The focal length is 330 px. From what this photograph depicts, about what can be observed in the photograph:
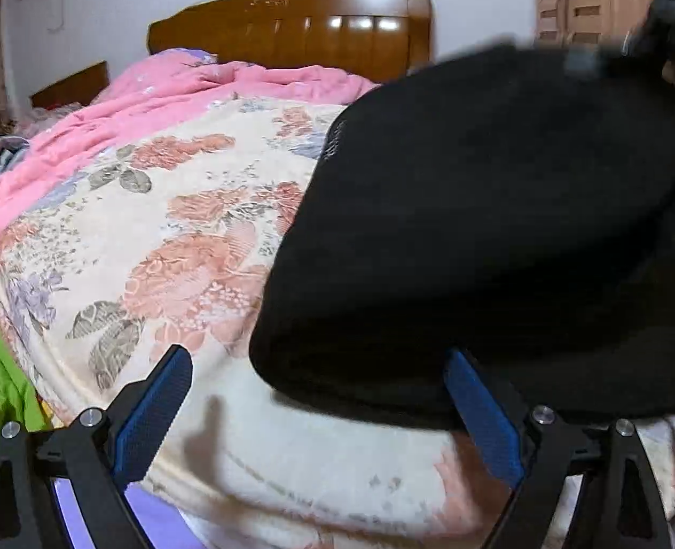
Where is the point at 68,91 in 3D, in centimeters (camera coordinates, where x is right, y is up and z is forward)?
(-238.6, 161.4, 185.1)

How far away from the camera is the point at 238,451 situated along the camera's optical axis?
0.112 meters

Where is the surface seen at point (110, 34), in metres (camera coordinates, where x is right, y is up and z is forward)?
(-1.710, 1.821, 1.549)

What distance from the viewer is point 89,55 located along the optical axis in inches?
65.44

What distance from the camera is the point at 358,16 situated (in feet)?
4.282

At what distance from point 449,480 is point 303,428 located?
61 mm

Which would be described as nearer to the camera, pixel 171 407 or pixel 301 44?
pixel 171 407

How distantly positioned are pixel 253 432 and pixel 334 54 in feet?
5.746

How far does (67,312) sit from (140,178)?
7.39 inches

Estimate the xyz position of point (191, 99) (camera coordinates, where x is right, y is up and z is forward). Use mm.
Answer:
(-447, 538, 843)

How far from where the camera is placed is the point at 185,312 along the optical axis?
0.154 metres

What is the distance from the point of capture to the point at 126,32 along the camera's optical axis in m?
1.548

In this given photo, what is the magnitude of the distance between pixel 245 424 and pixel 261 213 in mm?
160

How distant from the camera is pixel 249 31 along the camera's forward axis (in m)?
1.414

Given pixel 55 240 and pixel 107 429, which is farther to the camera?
pixel 55 240

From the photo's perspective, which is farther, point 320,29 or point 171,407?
point 320,29

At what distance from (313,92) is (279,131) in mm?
670

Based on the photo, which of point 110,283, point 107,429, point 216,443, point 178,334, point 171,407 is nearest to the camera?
point 107,429

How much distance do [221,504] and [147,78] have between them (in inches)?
63.87

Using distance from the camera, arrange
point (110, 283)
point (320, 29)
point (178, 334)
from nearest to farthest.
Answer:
point (178, 334) → point (110, 283) → point (320, 29)

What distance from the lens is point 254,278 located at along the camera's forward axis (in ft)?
0.590

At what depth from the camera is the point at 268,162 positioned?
0.327 meters

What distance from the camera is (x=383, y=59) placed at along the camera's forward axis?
1.388m
